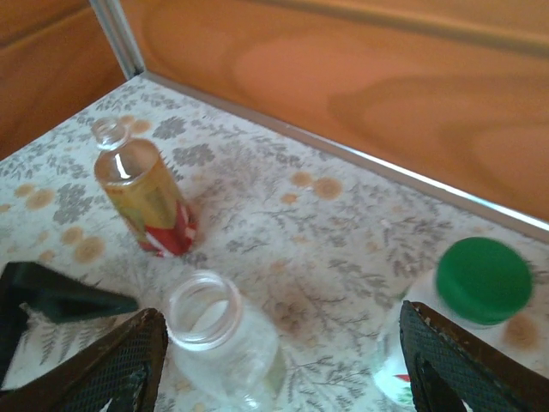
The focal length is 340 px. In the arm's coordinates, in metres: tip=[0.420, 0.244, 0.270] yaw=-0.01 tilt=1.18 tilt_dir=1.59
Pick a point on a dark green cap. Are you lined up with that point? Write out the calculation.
Dark green cap: at (483, 281)
Spot straight below the gripper: below the image
Gap right in the image ≈ 0.092 m
Gap up in the image ≈ 0.038 m
Image right, in the arm's axes = (cos(yaw), sin(yaw)) = (cos(-0.01), sin(-0.01)) = (1.000, -0.010)
Image up, in the arm's axes = (-sin(yaw), cos(yaw)) = (0.010, 1.000)
Move = gap right * image right + gap up * image up = 0.092 * (1.000, -0.010) + 0.038 * (0.010, 1.000) = (0.092, 0.037) m
New position = tip + move = (0.420, 0.244) + (0.092, 0.037) = (0.512, 0.281) m
Length of the move = sqrt(0.092^2 + 0.037^2) = 0.099 m
Lined up (within 0.02 m)? 0.099 >= 0.02, so no
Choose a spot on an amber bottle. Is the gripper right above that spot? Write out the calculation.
Amber bottle: at (141, 193)
Spot straight below the gripper: below the image
Gap right in the image ≈ -0.145 m
Gap up in the image ≈ 0.187 m
Image right, in the arm's axes = (cos(yaw), sin(yaw)) = (cos(-0.01), sin(-0.01)) = (1.000, -0.010)
Image up, in the arm's axes = (-sin(yaw), cos(yaw)) = (0.010, 1.000)
Move = gap right * image right + gap up * image up = -0.145 * (1.000, -0.010) + 0.187 * (0.010, 1.000) = (-0.143, 0.188) m
New position = tip + move = (0.420, 0.244) + (-0.143, 0.188) = (0.277, 0.432) m
Length of the move = sqrt((-0.143)^2 + 0.188^2) = 0.236 m
Lined up (within 0.02 m)? 0.236 >= 0.02, so no
